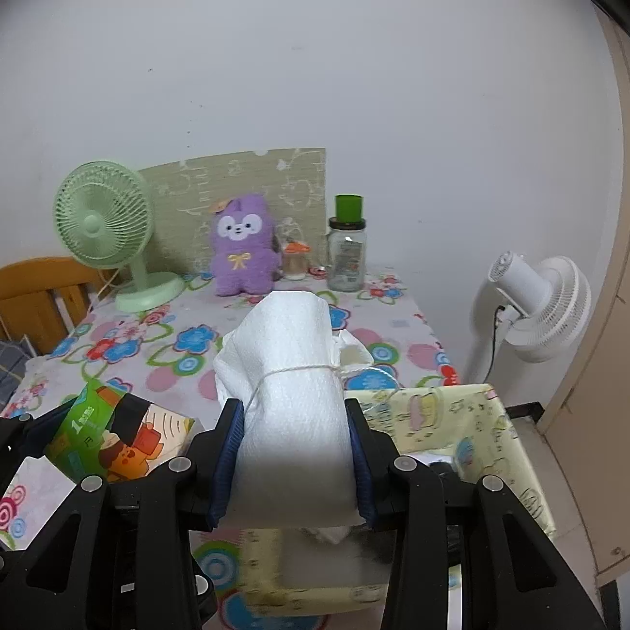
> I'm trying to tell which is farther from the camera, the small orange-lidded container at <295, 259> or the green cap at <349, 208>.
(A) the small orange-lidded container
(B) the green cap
(A)
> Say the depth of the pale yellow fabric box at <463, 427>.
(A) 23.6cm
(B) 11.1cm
(A)
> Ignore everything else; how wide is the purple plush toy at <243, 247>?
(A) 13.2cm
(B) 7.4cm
(A)
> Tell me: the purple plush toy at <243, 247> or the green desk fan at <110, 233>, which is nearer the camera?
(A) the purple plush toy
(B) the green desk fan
(B)
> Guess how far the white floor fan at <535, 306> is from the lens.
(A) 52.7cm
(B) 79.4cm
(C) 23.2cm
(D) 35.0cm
(A)
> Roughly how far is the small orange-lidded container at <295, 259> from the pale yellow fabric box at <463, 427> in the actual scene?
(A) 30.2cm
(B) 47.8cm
(B)
